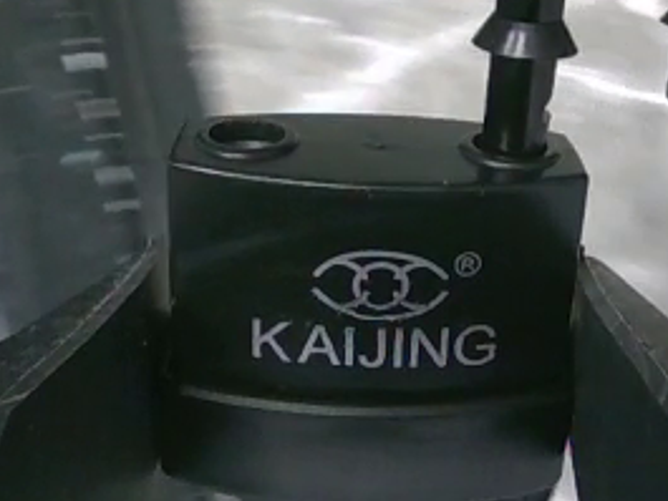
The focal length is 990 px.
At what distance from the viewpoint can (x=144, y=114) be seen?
1.076 ft

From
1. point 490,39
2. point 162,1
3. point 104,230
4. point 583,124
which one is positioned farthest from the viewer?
point 104,230

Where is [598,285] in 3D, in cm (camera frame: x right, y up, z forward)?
(3.4, -0.5, 12.8)

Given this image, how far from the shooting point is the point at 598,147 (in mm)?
278

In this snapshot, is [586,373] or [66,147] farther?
[66,147]

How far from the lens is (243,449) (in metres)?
0.130

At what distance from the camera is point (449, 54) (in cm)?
28.6

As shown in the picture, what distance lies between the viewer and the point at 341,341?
0.124m

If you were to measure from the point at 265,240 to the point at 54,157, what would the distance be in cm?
23.4

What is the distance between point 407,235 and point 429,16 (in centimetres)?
18.2

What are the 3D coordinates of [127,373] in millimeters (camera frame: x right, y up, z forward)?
(-25, -15, 126)

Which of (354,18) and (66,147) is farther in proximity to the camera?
(66,147)

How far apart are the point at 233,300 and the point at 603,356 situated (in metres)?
0.046

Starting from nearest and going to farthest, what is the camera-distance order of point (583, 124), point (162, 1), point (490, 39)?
point (490, 39) → point (583, 124) → point (162, 1)

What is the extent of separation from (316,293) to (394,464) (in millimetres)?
26

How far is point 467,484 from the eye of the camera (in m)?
0.133

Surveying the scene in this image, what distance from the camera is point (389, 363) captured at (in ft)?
0.411

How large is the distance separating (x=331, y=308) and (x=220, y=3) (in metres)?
0.206

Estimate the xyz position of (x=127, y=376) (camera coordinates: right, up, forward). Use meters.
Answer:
(-0.025, -0.015, 0.126)

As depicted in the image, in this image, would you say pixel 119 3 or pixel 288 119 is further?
pixel 119 3

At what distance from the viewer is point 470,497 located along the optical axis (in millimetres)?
134

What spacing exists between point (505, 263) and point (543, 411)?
0.074 ft

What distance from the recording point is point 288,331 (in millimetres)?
125
